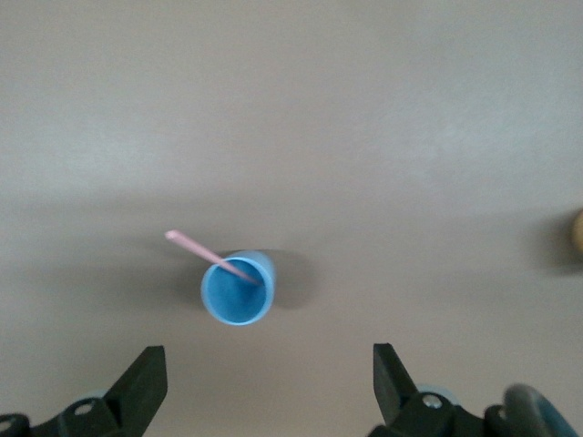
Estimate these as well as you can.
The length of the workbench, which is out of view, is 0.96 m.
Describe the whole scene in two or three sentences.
A blue cup with a pink stick resting in it is on a plain, pale grey-beige surface. Black gripper parts reach in from the bottom edge, and a small part of a tan, rounded object shows at the right edge.
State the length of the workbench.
The workbench is 0.96 m long.
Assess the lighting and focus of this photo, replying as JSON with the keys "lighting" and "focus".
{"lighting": "soft and fairly dim, with diffuse shadows and a faint sheen on the surface", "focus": "slightly soft"}
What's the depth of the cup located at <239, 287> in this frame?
About 49.6 cm
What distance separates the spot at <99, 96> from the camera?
About 48.3 cm
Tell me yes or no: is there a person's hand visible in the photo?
No, there isn't a person's hand visible in the photo.
